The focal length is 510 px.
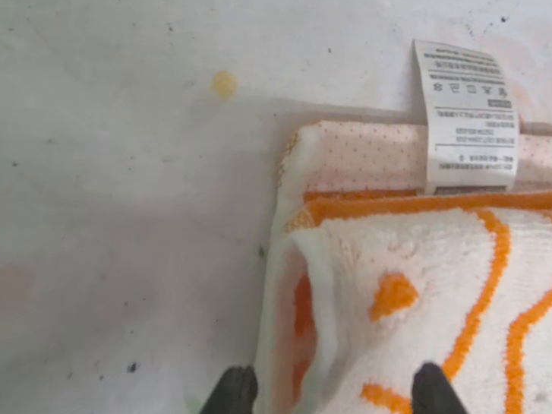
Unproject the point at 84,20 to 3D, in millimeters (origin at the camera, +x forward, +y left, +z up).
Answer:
(108, 40, 37)

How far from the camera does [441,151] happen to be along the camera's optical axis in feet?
0.44

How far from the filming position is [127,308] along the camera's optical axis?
121 millimetres

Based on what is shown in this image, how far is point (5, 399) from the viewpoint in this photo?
11.5cm

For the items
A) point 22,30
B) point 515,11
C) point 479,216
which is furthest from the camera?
point 515,11

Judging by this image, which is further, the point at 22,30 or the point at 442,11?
the point at 442,11

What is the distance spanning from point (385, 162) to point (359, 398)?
52 millimetres

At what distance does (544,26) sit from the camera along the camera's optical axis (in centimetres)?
15.1

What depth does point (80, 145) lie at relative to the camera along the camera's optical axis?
11.2 cm

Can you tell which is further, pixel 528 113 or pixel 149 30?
pixel 528 113

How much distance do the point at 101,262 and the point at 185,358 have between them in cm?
2.8

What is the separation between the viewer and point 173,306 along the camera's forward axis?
124 mm

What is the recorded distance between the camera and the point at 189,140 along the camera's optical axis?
0.391 ft

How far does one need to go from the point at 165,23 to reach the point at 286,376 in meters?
0.08

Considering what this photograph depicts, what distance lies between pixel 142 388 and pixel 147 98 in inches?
2.33

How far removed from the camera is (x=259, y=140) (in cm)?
12.5

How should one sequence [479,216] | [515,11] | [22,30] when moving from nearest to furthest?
[22,30] → [479,216] → [515,11]

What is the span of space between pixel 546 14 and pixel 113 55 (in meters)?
0.13

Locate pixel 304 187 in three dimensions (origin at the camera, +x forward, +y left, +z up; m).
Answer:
(0.126, -0.007, 0.005)

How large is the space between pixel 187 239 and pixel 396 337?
0.167 ft

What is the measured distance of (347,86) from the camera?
0.13 m

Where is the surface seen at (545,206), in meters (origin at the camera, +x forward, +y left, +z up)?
(0.142, -0.078, 0.001)
